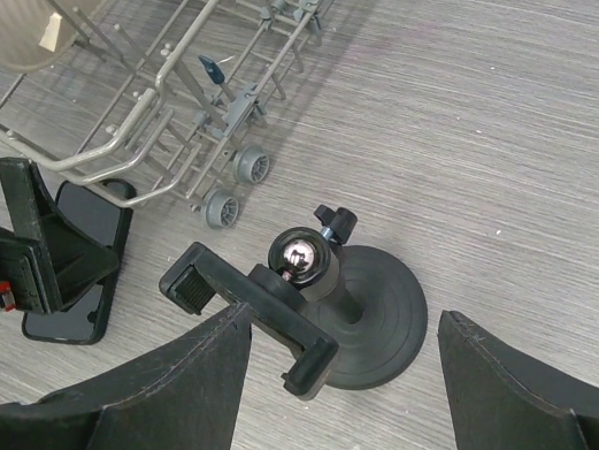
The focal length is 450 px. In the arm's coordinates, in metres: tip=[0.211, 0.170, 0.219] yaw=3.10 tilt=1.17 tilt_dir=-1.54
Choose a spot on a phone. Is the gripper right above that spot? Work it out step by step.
Phone: pixel (79, 325)
Where the gripper would land: (389, 365)
Error right in the picture ~ -0.261 m
Error up in the picture ~ 0.033 m
Picture right, in the arm's axes = (cos(yaw), sin(yaw)) = (cos(3.10), sin(3.10)) = (-0.999, 0.042)
Picture up, in the arm's axes = (-sin(yaw), cos(yaw)) = (-0.042, -0.999)
Move = error right * picture right + error up * picture up = -0.261 * (-0.999, 0.042) + 0.033 * (-0.042, -0.999) = (0.259, -0.044) m
Goal = tip + move = (0.211, 0.170) + (0.259, -0.044) = (0.470, 0.126) m
Length of the move = sqrt(0.259**2 + (-0.044)**2) = 0.263 m
Lined up (within 0.02 m)? 0.263 >= 0.02, so no
